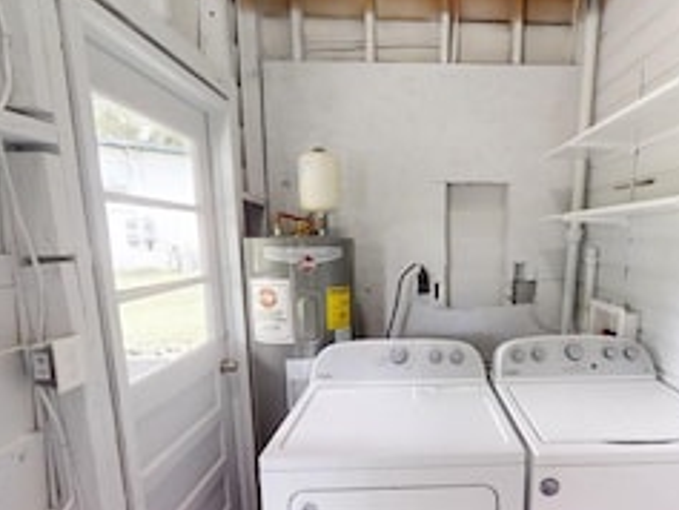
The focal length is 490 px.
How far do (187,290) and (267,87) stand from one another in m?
1.34

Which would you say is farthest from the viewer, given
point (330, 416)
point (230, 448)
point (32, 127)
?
point (230, 448)

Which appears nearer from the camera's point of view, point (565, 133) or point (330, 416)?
point (330, 416)

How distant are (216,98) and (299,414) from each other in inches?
55.0

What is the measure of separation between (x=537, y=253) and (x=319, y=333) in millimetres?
1394

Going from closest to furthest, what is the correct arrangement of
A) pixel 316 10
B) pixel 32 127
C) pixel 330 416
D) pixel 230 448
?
pixel 32 127
pixel 330 416
pixel 230 448
pixel 316 10

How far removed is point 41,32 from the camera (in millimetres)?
1319

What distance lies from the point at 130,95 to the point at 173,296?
2.39 ft

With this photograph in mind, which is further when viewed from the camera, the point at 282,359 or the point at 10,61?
the point at 282,359

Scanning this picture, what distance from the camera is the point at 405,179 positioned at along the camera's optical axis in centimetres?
289

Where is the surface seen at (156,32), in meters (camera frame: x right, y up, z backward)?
(-0.53, 0.70, -1.83)

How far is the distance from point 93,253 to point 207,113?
45.3 inches

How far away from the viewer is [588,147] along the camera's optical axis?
7.33 ft

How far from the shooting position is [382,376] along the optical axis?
2.00m

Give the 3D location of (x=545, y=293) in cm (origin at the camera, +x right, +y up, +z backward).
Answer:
(133, -26, -282)

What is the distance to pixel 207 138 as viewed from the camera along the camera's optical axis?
245 cm

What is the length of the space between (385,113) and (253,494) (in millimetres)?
2192

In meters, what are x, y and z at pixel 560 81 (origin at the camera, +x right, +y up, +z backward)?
(1.35, 0.99, -2.75)

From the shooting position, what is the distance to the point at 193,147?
7.68 feet

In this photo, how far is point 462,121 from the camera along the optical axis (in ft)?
9.34

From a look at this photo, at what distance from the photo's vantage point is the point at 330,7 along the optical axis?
2970mm

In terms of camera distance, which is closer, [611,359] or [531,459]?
[531,459]

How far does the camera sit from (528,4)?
285 cm
